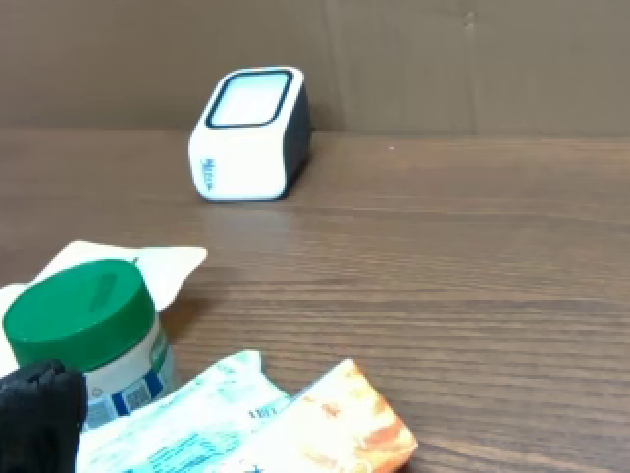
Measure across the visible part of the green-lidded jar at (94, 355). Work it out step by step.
True size ≈ 8.0 cm
Edges: (61, 273), (119, 415)
Size in pixels = √((119 − 61)² + (415 − 273)²) = 153 px
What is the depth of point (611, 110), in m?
0.600
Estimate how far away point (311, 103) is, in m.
0.712
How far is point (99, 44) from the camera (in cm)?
78.4
